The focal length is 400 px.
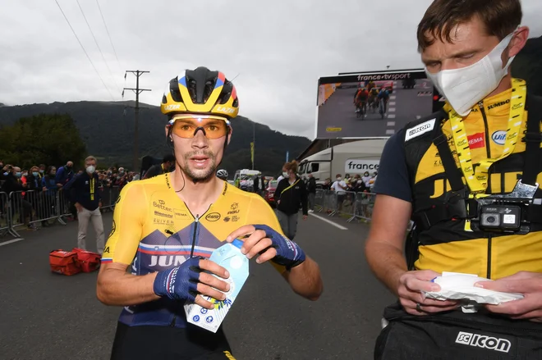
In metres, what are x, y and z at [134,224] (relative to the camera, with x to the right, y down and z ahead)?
(-0.71, 0.23, 2.06)

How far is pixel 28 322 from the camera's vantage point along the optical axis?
4617 mm

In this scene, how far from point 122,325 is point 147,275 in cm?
44

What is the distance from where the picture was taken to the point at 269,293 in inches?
231

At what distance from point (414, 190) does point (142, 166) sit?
7.24 meters

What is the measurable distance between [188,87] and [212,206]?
72 cm

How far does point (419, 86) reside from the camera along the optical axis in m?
29.8

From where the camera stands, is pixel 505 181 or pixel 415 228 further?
pixel 415 228

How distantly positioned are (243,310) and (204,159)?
11.2 ft

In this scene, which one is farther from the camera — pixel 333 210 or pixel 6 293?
pixel 333 210

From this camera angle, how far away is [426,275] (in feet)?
4.46

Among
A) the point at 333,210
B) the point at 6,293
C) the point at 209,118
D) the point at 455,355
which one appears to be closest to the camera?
the point at 455,355

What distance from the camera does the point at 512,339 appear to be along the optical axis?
51.3 inches

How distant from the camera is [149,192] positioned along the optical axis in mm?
2213

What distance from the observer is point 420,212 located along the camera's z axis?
1.70 metres

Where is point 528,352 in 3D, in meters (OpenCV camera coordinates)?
(0.82, 0.55, 1.27)

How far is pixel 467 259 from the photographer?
4.96ft

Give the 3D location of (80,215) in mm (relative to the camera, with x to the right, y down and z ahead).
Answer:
(-3989, 741, 8336)

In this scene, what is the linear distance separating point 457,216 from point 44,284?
6.52m

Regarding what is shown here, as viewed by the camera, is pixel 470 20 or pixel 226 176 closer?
pixel 470 20

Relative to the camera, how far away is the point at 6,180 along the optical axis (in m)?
11.5

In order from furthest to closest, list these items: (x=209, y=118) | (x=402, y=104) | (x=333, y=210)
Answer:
(x=402, y=104), (x=333, y=210), (x=209, y=118)

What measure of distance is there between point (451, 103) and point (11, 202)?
40.0 ft
